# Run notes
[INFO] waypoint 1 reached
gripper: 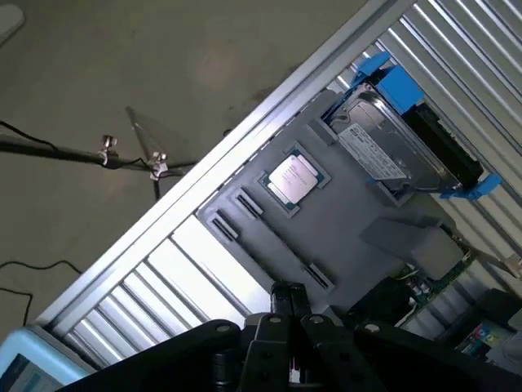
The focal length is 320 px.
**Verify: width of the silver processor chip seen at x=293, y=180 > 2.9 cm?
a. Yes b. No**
a

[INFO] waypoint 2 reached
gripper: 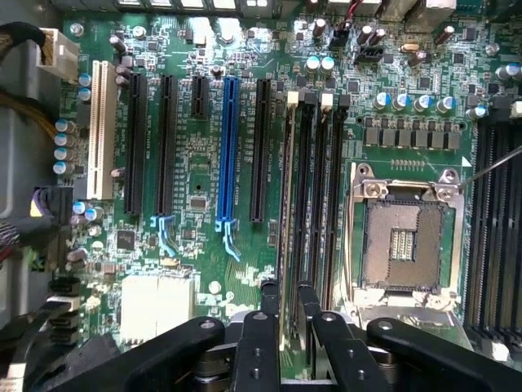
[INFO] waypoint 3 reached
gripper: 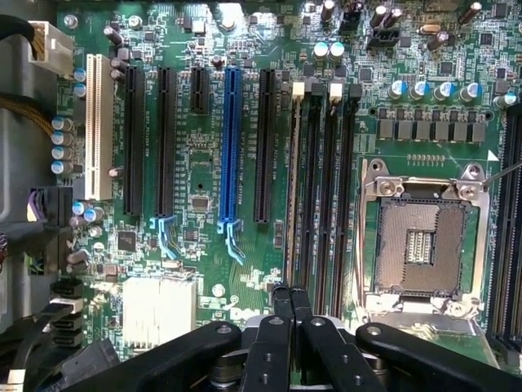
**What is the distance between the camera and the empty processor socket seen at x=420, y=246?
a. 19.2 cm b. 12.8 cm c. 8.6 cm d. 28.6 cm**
a

